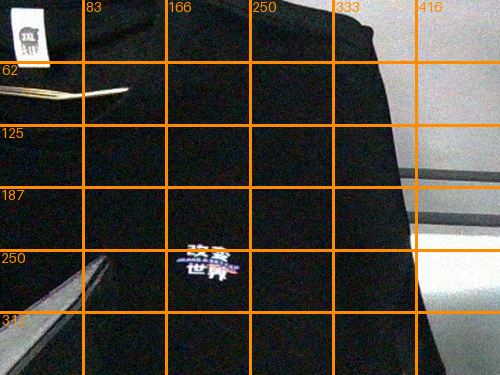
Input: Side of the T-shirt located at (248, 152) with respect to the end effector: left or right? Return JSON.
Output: {"estimate": "left"}
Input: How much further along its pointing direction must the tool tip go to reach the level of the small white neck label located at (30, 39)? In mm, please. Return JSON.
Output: {"estimate_mm": 207}
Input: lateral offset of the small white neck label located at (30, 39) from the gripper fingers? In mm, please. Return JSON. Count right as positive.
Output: {"right_mm": -145}
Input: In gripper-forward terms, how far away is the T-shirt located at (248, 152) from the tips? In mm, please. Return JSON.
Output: {"estimate_mm": 203}
